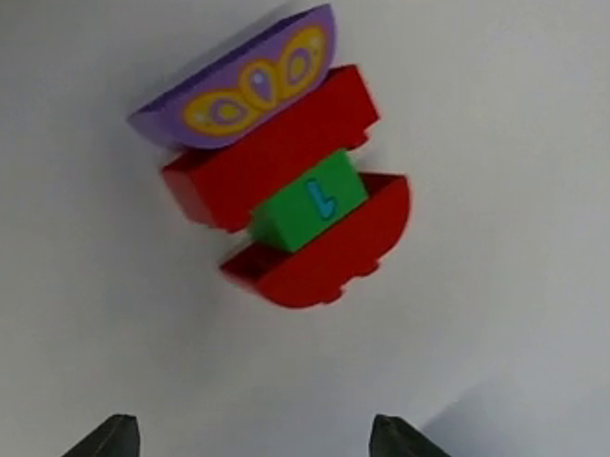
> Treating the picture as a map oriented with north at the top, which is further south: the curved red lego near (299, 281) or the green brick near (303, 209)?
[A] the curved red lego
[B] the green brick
A
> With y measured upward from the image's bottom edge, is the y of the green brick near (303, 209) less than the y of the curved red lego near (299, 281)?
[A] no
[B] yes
A
